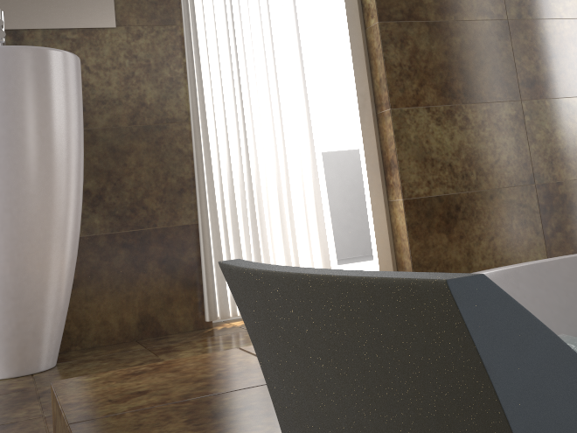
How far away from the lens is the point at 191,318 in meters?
2.67

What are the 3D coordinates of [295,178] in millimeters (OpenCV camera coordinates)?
(28, -144, 2810)

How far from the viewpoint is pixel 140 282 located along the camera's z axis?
2610mm

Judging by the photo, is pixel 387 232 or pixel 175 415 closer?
pixel 175 415

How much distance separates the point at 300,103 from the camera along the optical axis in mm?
2794

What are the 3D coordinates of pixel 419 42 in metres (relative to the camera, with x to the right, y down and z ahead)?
(0.54, -0.71, 3.03)

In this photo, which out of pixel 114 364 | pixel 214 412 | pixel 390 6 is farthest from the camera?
pixel 390 6

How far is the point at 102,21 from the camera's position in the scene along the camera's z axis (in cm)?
257

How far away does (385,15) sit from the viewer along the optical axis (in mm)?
2981

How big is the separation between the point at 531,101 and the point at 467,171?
461 millimetres

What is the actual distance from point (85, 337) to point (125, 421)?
1.59 meters

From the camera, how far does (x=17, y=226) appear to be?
208 centimetres

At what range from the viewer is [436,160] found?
304cm

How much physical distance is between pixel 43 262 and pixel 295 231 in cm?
97

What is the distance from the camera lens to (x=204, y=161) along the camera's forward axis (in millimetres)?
2687

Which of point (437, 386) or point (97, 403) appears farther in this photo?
point (97, 403)

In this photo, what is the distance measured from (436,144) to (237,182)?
2.85 ft

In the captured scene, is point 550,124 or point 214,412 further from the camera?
point 550,124

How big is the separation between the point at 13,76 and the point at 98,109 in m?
0.53

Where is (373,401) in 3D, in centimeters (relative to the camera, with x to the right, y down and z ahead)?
(4, 9, 39)

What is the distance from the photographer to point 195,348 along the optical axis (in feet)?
7.55

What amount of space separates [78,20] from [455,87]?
60.2 inches

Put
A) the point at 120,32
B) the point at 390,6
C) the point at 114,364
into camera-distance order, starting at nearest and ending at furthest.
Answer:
the point at 114,364, the point at 120,32, the point at 390,6
